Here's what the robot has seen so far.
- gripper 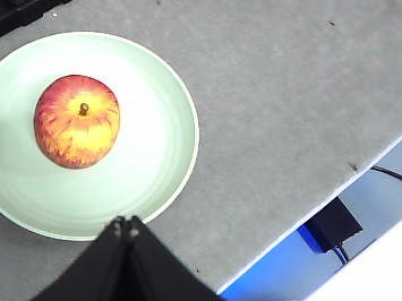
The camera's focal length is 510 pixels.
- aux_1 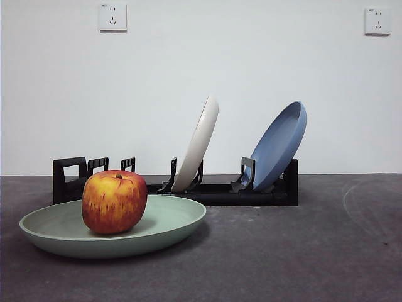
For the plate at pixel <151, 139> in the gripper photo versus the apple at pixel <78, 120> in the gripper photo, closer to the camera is the apple.
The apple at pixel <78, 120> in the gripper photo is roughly 6.7 cm across.
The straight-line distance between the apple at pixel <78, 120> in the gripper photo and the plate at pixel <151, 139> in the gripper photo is 8.8 cm.
